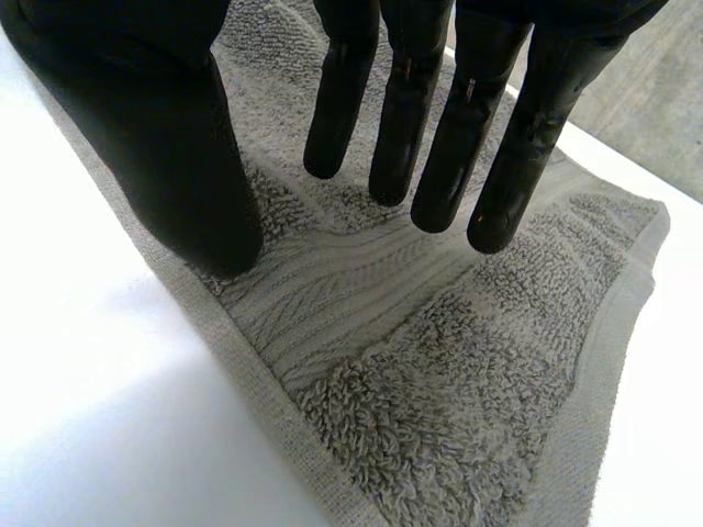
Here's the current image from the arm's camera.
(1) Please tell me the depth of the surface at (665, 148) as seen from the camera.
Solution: About 55.2 cm.
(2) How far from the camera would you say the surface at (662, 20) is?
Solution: The depth is 53.3 cm.
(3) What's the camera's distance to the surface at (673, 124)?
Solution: Roughly 54.2 cm.
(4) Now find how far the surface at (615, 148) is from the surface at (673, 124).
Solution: approx 6.8 cm
